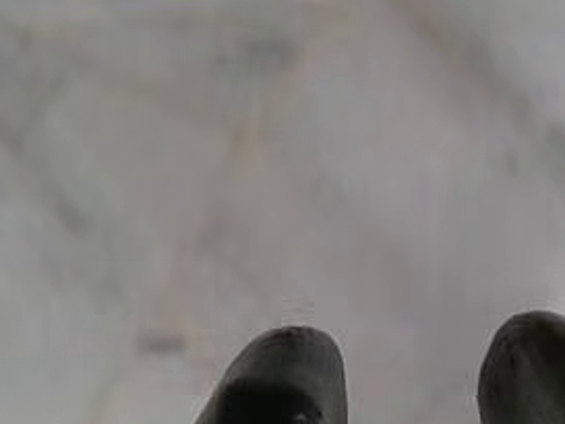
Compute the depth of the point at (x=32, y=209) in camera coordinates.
around 691 millimetres
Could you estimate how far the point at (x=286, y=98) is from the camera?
around 700 millimetres
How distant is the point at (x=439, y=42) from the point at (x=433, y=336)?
around 249 millimetres
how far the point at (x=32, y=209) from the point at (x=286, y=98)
around 224 millimetres
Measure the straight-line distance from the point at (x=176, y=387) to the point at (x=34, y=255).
around 157 millimetres
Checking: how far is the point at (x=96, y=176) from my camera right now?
around 694 millimetres
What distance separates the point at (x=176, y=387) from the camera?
around 647 millimetres
